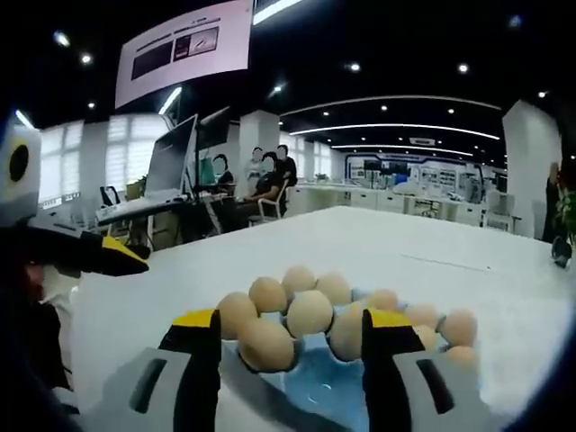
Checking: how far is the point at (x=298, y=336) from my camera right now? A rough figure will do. I'd estimate 14 cm.
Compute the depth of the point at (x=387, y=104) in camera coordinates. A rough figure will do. It's roughly 330 cm from the lens.
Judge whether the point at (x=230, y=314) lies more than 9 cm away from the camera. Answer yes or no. yes
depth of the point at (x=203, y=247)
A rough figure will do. I'd say 43 cm.
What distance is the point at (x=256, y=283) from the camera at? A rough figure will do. 19 cm.
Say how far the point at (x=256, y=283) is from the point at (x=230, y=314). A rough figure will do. Around 5 cm, point to point.
